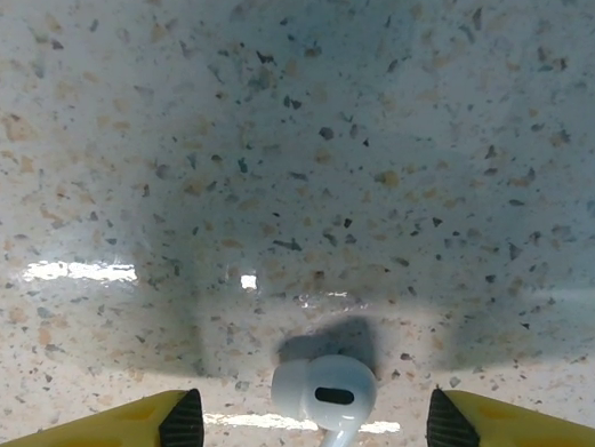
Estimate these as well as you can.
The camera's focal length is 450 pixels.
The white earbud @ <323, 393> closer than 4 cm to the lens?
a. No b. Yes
a

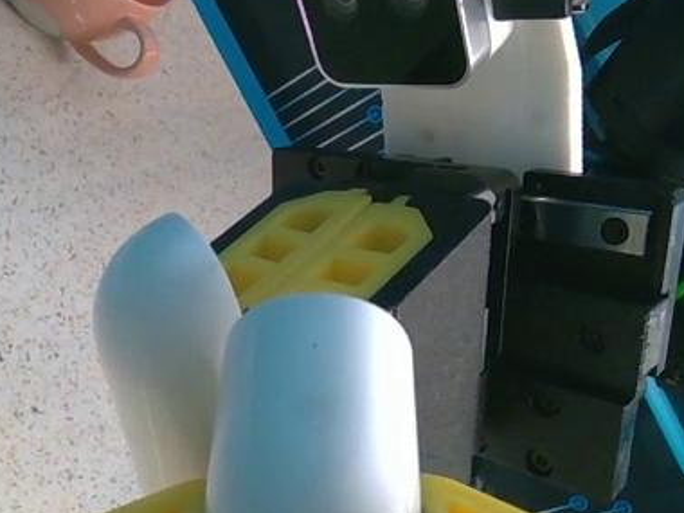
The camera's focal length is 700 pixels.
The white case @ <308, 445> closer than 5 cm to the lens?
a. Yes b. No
b

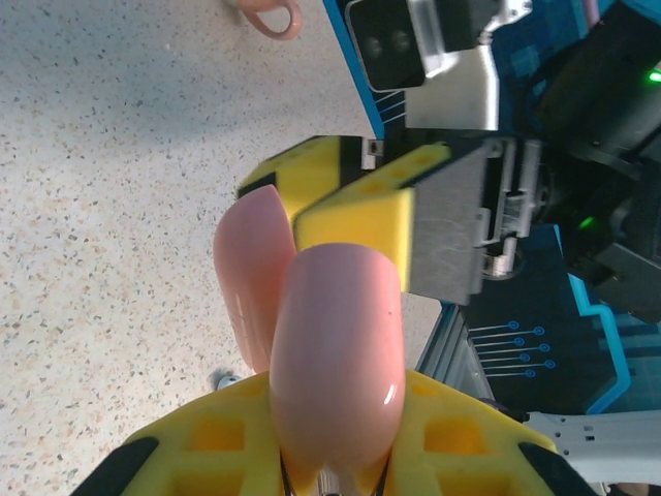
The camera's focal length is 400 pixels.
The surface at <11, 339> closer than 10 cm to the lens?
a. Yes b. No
b

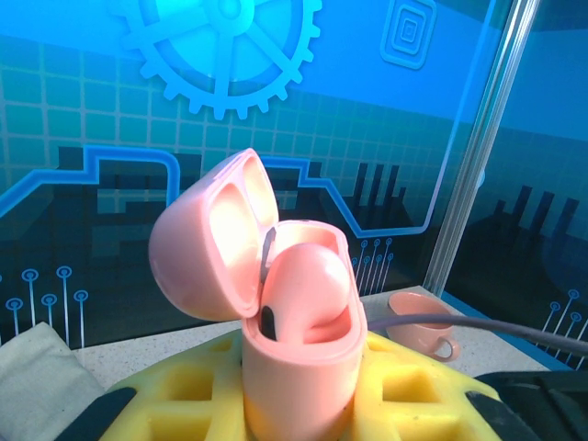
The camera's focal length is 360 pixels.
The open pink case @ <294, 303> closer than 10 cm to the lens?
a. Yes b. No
a

